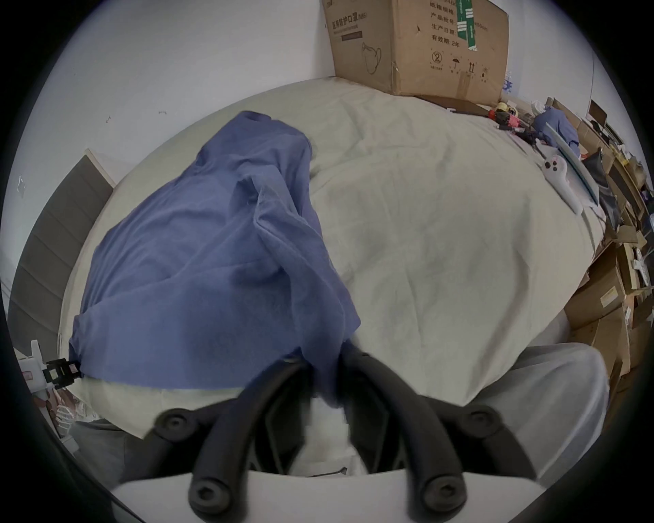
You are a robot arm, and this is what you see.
How far into the scene is point <451, 306>, counting from the camera? Roughly is fine. Reply in plain English.
Measured from the camera, point <451, 306> is 13 cm away.
How far into the scene is point <459, 278>, counting from the camera? Roughly is fine. Reply in plain English.
Measured from the camera, point <459, 278> is 14 cm away.
How far into the scene is point <234, 302>, counting from the camera? Roughly is fine. Reply in plain English.
Measured from the camera, point <234, 302> is 16 cm away.
